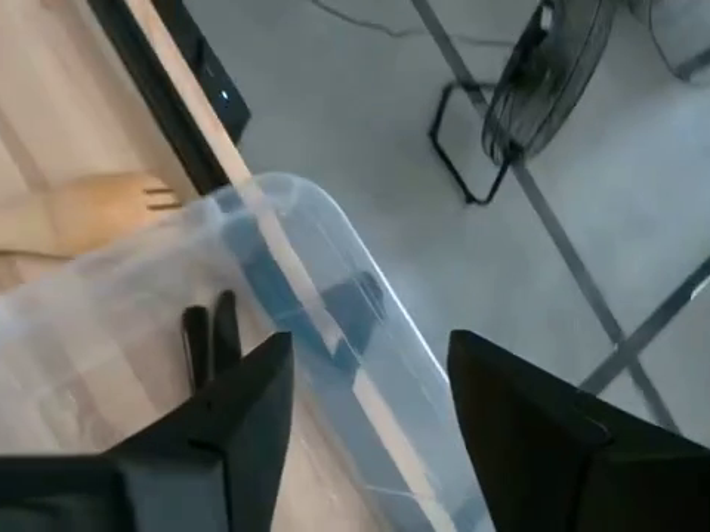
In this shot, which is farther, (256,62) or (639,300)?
(639,300)

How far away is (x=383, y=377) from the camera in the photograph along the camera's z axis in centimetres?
27.0

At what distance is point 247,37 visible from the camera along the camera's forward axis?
1.386 m

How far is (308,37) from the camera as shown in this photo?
1.486 meters

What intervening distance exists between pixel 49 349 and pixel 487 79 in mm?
1809

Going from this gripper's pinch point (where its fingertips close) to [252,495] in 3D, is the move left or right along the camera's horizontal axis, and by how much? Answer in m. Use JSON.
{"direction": "left", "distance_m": 0.020}

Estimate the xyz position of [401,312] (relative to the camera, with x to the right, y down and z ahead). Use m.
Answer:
(0.021, 0.022, 0.226)

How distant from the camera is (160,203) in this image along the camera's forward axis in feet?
1.076

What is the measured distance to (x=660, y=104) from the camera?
7.226ft

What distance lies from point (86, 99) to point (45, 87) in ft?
0.087

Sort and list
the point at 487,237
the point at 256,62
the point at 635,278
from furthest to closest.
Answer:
the point at 635,278, the point at 487,237, the point at 256,62

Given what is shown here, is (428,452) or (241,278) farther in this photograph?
(241,278)

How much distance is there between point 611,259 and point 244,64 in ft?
4.766

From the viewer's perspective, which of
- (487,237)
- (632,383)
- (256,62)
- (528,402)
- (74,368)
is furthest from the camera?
(632,383)

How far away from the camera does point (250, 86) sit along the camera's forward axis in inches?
53.00

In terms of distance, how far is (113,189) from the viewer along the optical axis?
31.3 cm

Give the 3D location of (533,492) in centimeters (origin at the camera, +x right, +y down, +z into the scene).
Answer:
(2.7, 3.4, 7.3)

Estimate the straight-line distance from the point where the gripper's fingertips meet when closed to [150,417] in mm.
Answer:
246

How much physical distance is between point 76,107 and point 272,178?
20.7 cm

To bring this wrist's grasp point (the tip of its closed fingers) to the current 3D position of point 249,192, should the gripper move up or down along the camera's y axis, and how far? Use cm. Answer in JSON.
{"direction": "up", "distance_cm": 5.0}

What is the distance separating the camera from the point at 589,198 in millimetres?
1839

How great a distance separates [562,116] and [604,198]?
0.814 metres

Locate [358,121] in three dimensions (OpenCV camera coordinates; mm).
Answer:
(9, -446, 1482)

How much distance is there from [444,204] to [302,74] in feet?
1.949

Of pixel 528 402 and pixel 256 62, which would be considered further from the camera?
pixel 256 62

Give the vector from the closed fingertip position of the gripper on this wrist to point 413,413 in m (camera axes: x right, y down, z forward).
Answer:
(0.029, 0.069, 0.176)

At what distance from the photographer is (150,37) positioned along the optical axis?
13.65 inches
